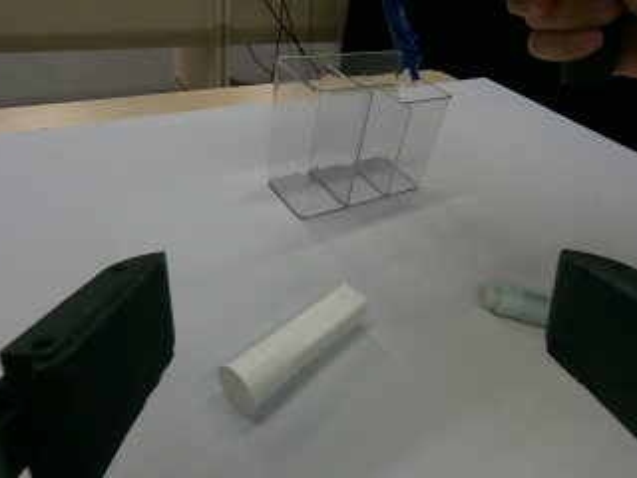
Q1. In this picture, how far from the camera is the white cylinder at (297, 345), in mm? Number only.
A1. 216

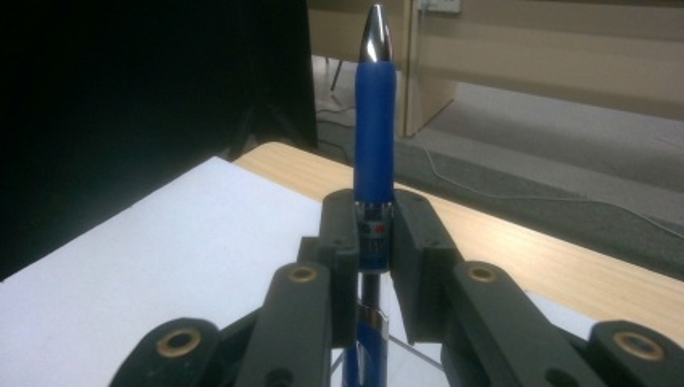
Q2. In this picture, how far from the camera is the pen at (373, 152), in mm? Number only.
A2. 83

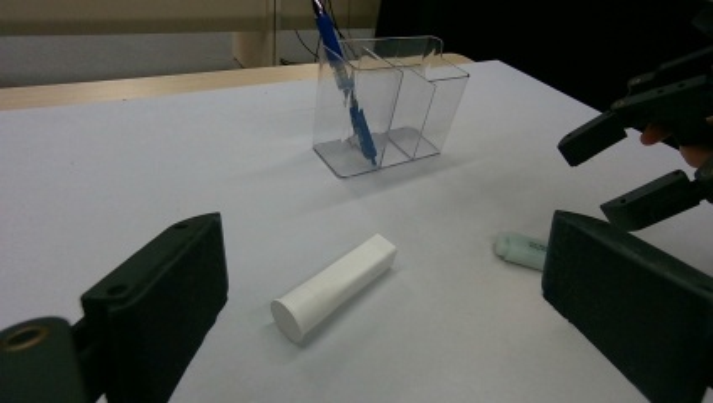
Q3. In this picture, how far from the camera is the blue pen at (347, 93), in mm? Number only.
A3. 283

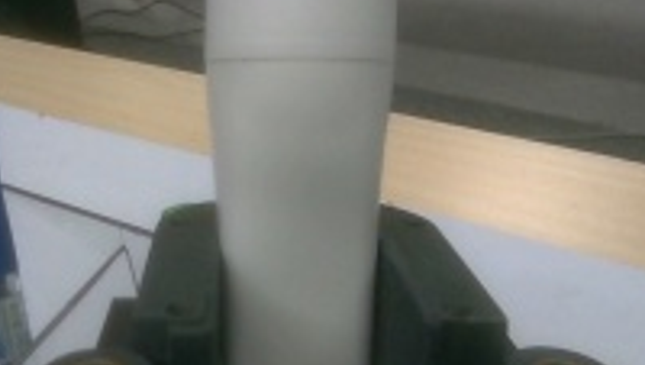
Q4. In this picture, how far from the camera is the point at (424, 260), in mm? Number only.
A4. 88

